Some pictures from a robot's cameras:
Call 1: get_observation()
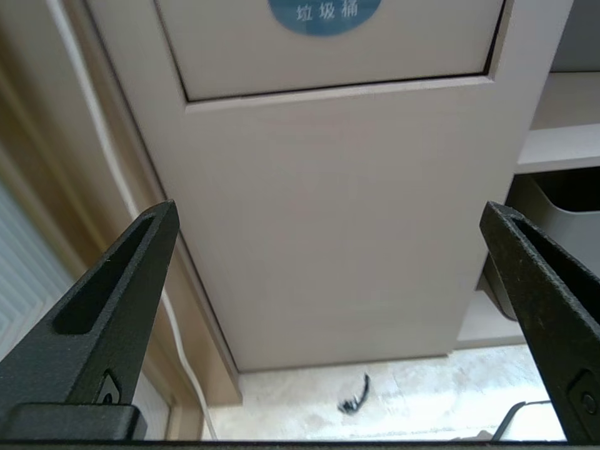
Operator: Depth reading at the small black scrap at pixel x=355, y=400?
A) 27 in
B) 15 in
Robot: A) 27 in
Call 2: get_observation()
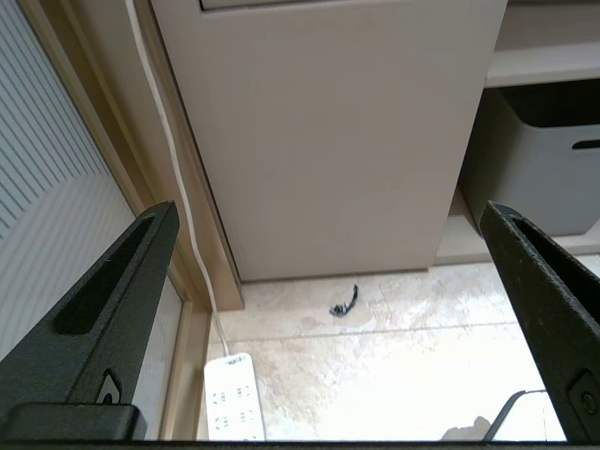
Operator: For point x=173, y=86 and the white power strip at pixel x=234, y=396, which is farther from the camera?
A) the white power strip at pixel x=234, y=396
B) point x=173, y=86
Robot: A) the white power strip at pixel x=234, y=396
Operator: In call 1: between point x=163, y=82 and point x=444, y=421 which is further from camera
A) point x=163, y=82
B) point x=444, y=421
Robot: B) point x=444, y=421
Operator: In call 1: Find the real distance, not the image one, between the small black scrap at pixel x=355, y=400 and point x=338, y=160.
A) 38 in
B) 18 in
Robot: B) 18 in
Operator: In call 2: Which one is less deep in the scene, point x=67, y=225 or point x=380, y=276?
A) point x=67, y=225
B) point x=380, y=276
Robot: A) point x=67, y=225
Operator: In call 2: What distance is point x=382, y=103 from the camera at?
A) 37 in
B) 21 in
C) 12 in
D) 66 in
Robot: B) 21 in
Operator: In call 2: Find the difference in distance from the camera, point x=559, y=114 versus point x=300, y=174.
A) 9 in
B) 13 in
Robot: A) 9 in
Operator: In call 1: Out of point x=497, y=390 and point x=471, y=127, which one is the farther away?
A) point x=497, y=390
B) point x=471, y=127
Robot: A) point x=497, y=390
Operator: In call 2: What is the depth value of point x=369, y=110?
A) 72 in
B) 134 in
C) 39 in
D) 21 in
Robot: D) 21 in
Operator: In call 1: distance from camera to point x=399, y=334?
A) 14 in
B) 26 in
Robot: B) 26 in
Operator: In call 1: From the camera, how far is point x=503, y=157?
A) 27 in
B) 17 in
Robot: B) 17 in
